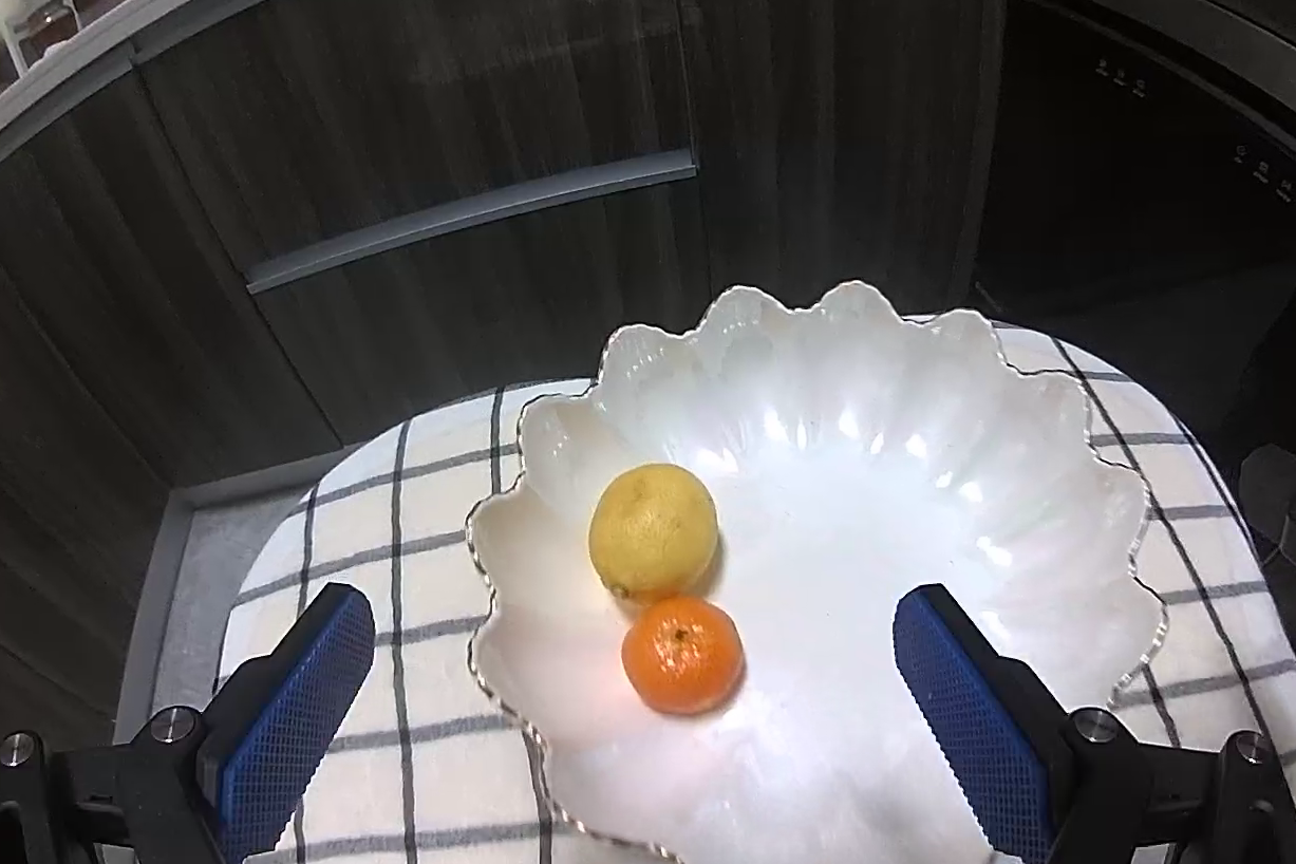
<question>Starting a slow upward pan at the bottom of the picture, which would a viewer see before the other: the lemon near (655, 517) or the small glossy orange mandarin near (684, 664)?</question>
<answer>The small glossy orange mandarin.</answer>
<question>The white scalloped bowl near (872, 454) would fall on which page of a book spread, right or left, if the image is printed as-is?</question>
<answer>Right.</answer>
